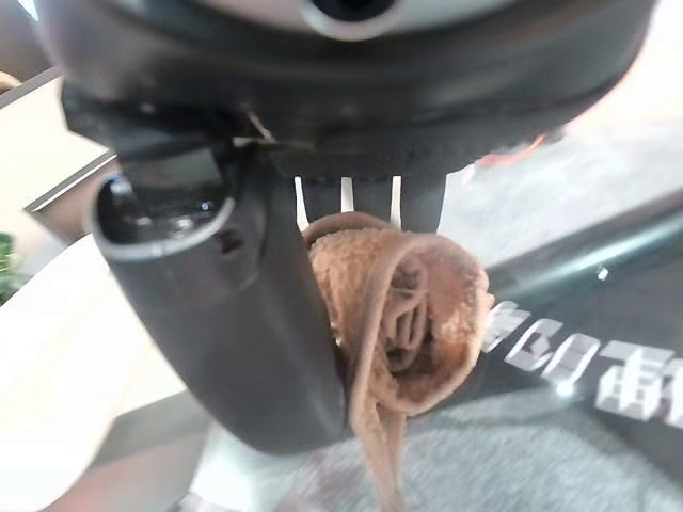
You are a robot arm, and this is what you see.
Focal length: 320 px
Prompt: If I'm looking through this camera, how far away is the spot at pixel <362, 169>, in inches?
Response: That's 2.7 inches.

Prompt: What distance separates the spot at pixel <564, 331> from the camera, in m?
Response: I'd say 0.138 metres.

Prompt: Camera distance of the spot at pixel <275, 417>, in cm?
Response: Its depth is about 7.4 centimetres.

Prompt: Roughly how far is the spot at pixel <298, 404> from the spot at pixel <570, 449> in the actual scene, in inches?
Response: Straight line: 4.3 inches.

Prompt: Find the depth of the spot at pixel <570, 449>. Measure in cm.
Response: Roughly 11.6 centimetres from the viewpoint.

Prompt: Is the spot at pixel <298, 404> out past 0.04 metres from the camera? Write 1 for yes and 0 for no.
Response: 1

